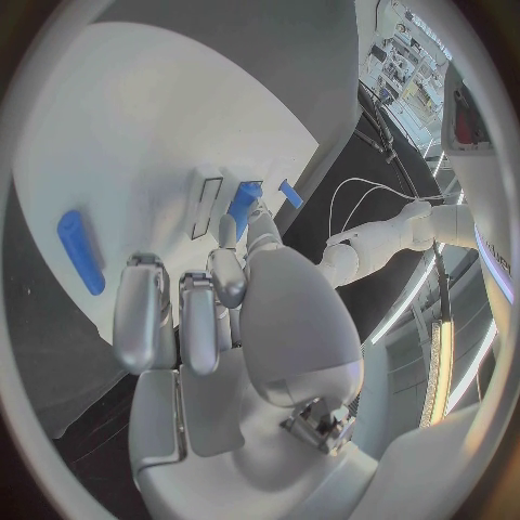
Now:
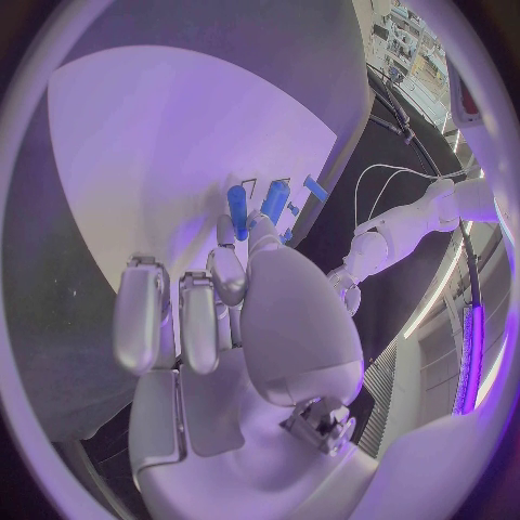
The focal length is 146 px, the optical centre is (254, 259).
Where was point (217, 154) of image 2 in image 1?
[179, 146]
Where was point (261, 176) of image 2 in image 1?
[230, 175]
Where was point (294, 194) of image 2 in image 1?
[267, 197]
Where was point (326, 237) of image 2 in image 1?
[299, 243]
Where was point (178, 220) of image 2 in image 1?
[131, 218]
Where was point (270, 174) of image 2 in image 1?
[240, 175]
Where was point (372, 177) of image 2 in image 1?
[349, 189]
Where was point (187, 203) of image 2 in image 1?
[142, 199]
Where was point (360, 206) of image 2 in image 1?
[334, 217]
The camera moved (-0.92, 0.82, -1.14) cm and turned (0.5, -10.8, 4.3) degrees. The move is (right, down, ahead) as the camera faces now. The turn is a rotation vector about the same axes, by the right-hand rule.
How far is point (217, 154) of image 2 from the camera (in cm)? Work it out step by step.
Same point in image 1: (179, 146)
Lens distortion: too large to triangulate
Estimated depth ≈ 9.2 cm
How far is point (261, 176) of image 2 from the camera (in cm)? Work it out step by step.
Same point in image 1: (230, 175)
Lens distortion: too large to triangulate
Estimated depth ≈ 14.4 cm
